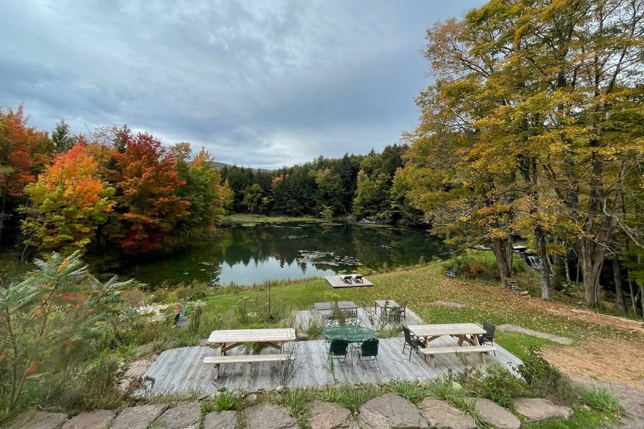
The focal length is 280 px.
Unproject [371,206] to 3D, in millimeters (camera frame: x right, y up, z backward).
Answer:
(9865, 1605, -55303)

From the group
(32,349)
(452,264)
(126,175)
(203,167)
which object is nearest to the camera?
(32,349)

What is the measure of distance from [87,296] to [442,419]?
5965 mm

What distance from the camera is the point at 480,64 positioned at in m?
12.0

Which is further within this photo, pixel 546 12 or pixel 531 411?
pixel 546 12

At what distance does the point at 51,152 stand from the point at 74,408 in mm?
26023

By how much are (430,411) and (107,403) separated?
465 centimetres

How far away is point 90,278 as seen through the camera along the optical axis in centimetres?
522

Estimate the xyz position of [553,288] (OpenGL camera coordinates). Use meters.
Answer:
(10.73, -3.45, -13.02)

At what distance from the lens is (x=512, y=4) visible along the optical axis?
10.7 m

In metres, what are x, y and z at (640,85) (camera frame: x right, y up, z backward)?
(9.43, 3.82, -8.30)

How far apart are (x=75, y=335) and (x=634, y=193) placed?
14.0 meters

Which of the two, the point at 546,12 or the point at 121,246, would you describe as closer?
the point at 546,12

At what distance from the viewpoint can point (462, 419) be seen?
381 centimetres

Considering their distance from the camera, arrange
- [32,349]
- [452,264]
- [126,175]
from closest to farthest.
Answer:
1. [32,349]
2. [452,264]
3. [126,175]

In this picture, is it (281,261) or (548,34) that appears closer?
(548,34)

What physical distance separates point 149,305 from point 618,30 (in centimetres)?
1772

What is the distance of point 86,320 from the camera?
13.9 ft

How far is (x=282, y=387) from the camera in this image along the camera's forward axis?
4572 mm

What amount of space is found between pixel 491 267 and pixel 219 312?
14.3m

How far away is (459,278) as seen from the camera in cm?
1465

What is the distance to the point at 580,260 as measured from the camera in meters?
11.9

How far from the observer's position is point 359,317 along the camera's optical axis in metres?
8.78
